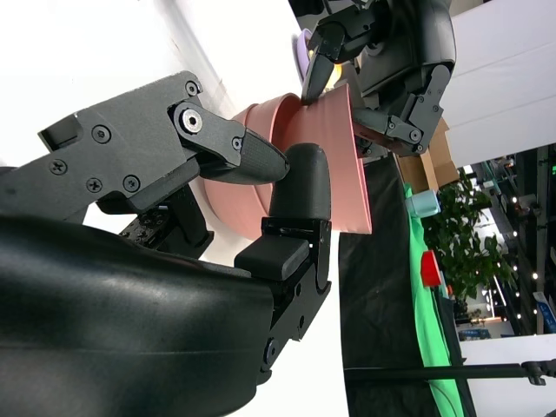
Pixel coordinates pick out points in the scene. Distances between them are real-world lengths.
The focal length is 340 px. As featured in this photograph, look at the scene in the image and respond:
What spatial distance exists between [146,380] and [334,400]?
1.426ft

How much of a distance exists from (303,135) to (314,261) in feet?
0.475

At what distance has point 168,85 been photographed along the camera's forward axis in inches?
3.15

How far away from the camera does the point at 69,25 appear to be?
0.607 ft

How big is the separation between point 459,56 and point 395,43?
6.438 feet

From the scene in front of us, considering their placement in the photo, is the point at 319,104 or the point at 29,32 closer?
the point at 29,32

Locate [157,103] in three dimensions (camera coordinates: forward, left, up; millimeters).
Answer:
(77, 28, 24)

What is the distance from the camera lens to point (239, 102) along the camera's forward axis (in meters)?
0.376

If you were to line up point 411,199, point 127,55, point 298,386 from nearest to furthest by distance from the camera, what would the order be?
point 127,55 < point 298,386 < point 411,199

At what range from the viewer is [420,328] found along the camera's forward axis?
0.791 metres

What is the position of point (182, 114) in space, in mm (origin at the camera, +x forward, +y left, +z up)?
(81, 23, 23)

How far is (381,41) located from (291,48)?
43.9 cm

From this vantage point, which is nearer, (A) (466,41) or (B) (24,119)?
(B) (24,119)

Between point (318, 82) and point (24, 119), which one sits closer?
point (24, 119)

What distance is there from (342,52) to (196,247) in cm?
19.4

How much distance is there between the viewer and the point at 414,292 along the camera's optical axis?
0.841 metres

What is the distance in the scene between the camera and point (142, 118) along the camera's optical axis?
7.4cm

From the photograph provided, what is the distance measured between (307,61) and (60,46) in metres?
0.525

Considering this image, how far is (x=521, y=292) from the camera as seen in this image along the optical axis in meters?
4.584

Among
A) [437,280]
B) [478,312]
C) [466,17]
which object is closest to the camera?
[437,280]

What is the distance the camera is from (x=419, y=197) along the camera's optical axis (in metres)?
1.031

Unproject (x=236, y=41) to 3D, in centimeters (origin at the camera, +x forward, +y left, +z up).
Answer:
(40.8, 5.2, 20.3)

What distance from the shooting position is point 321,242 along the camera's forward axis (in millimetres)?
124
